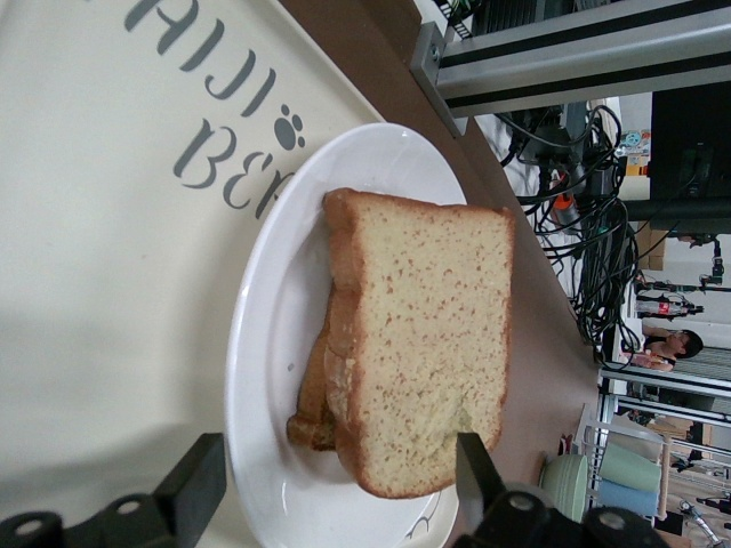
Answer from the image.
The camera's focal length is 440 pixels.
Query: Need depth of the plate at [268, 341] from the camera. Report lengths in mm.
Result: The camera is 193 millimetres from the plate at [268, 341].
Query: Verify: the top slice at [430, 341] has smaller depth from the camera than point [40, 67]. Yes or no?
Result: No.
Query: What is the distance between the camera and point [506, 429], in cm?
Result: 51.3 centimetres.
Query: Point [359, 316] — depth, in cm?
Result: It's about 18.8 centimetres away.
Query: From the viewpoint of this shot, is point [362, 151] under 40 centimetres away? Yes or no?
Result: Yes.
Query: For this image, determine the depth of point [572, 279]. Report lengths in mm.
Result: It's 813 millimetres away.
